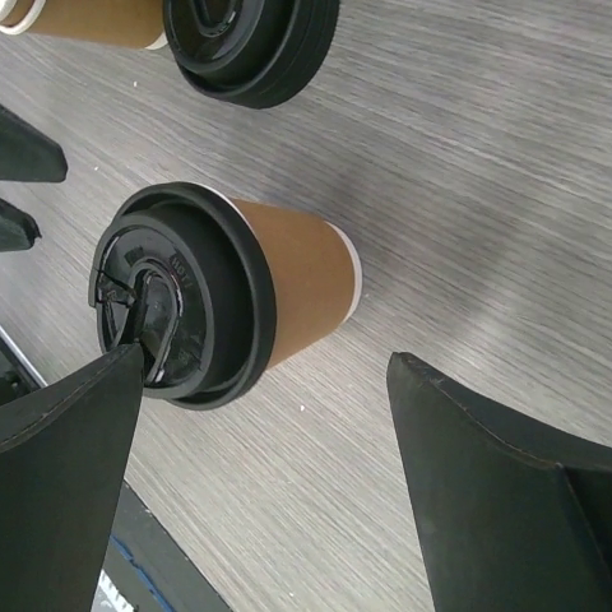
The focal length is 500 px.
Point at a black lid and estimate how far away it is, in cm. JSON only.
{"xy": [251, 54], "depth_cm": 22.8}
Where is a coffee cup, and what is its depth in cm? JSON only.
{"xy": [226, 286], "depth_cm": 16.6}
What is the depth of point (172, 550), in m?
0.38
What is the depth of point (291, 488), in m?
0.30
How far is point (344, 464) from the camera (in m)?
0.27
